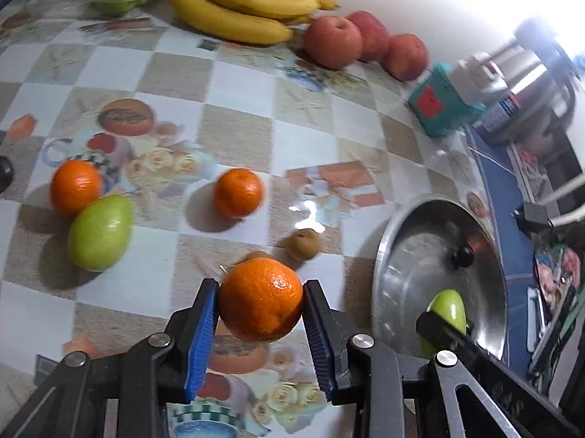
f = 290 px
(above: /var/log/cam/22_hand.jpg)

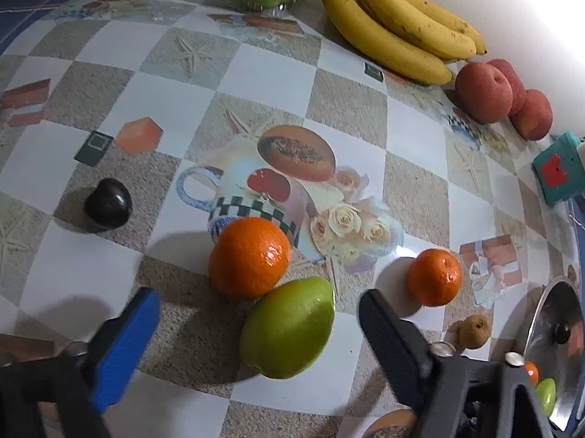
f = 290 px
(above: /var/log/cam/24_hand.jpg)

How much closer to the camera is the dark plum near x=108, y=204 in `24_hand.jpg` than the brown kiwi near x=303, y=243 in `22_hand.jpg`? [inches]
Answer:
2.6
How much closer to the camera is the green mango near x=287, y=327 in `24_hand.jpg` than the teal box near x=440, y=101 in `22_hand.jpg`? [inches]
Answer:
7.4
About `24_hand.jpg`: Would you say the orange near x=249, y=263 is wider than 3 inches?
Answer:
No
